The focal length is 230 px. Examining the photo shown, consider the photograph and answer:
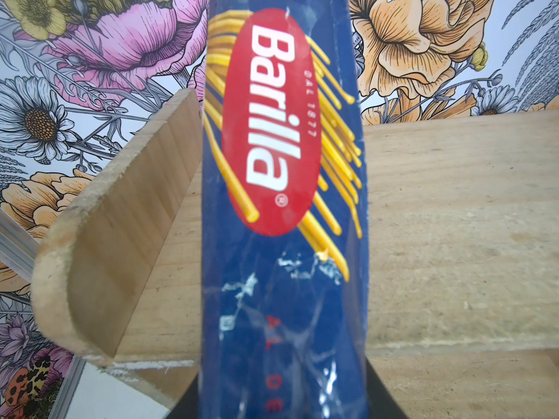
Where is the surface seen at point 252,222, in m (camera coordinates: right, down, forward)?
(-0.007, 0.003, 0.064)

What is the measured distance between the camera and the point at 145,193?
14.3 cm

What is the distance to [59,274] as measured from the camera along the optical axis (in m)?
0.094

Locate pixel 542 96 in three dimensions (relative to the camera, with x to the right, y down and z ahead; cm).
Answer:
(57.5, -22.9, 48.8)

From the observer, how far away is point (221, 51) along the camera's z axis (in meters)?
0.082

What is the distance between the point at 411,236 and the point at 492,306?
47 mm

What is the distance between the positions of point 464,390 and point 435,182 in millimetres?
237

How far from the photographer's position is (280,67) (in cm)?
8.1

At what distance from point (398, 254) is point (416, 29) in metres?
0.415

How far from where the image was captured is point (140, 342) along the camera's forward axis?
4.62 inches

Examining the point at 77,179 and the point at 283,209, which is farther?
the point at 77,179

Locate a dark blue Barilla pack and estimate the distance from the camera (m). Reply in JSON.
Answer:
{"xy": [278, 181], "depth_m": 0.069}

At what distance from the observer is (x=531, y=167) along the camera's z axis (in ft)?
0.577

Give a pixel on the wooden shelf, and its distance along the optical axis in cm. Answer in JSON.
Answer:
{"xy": [486, 217], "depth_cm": 14.7}

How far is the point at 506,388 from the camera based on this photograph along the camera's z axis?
0.837ft

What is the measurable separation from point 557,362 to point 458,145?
27.0cm

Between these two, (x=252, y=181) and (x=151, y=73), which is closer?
(x=252, y=181)

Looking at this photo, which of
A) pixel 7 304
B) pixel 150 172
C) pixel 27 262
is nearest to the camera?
pixel 150 172

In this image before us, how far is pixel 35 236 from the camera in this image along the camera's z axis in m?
0.503
